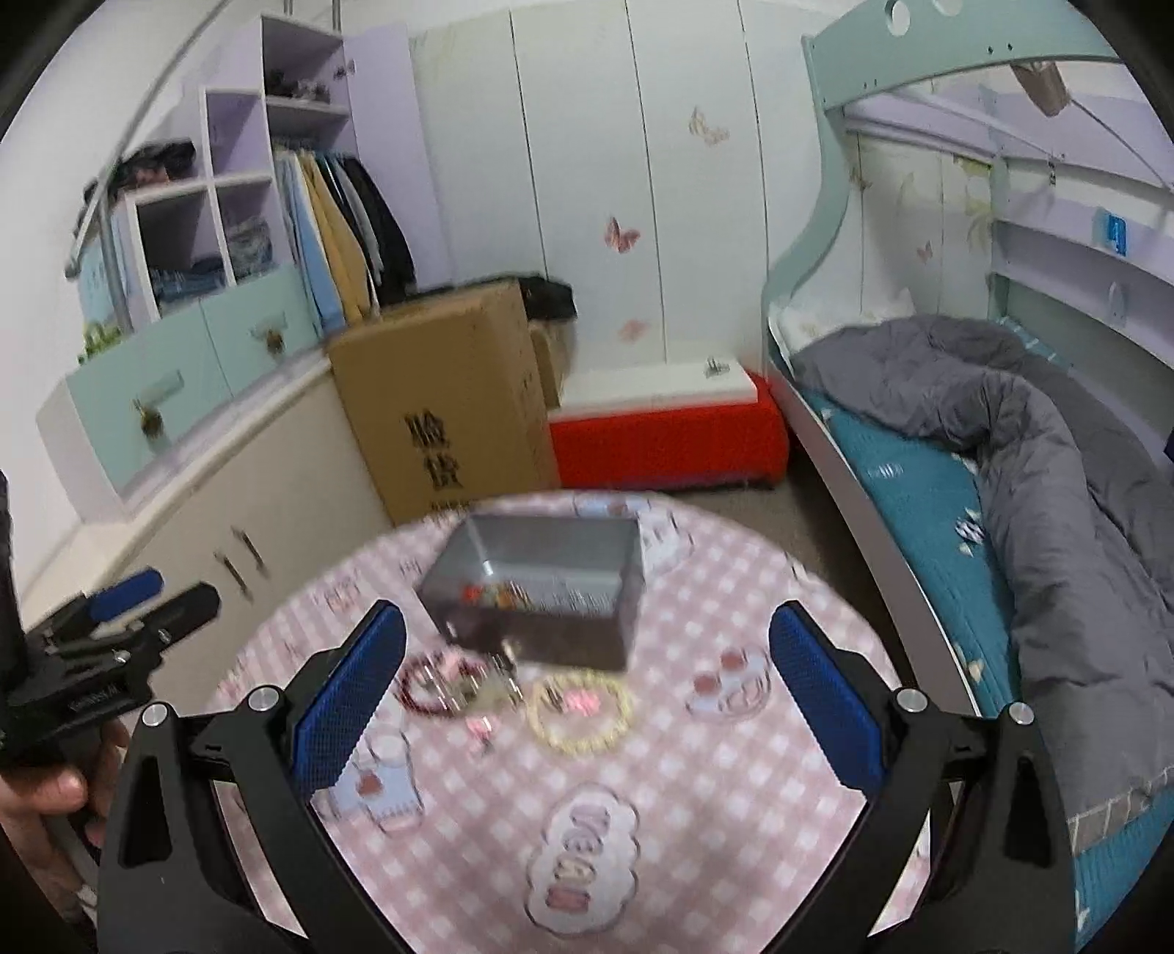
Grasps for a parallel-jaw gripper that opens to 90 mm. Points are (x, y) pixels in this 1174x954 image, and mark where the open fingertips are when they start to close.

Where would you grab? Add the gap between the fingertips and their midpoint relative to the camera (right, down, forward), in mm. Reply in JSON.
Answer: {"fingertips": [[610, 593], [652, 597]], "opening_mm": 29, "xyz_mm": [31, 79, 299]}

